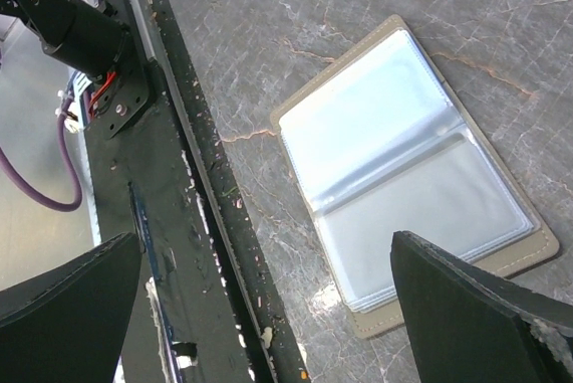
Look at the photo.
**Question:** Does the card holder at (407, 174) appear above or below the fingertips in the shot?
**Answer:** Above.

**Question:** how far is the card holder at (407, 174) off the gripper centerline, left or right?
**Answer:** 7.4 cm right.

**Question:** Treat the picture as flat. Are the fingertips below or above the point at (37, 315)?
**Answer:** Above.

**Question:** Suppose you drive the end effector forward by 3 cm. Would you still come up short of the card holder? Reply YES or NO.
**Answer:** YES.

